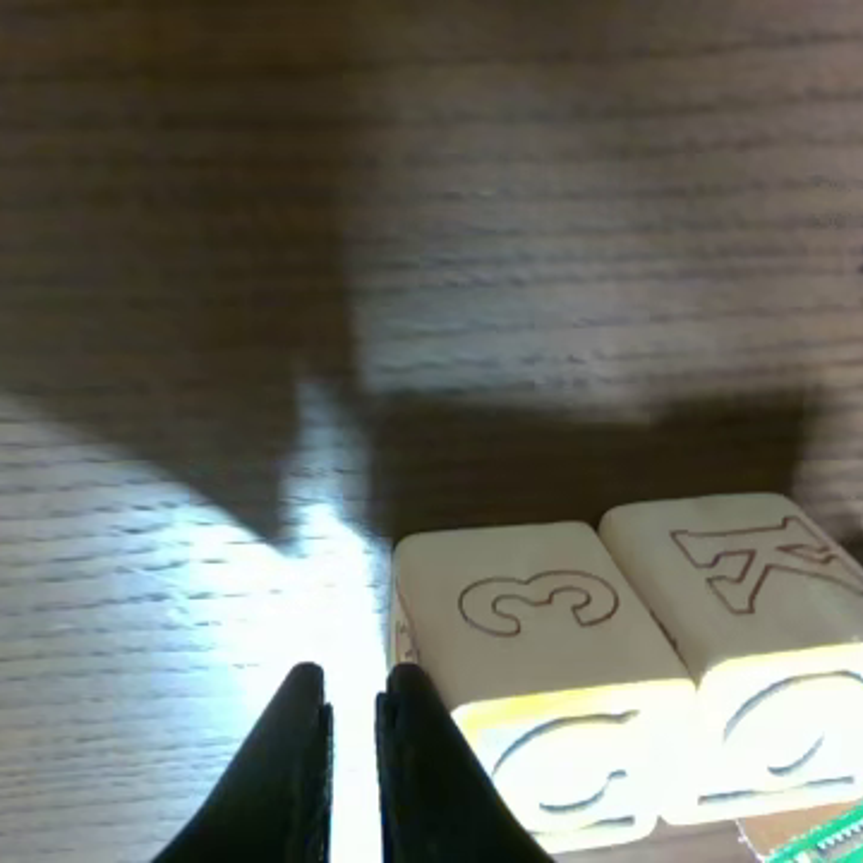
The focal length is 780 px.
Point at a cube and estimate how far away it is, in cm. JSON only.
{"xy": [809, 655], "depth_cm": 8.7}
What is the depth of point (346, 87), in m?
0.080
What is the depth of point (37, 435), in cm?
9.4
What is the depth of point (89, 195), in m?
0.082
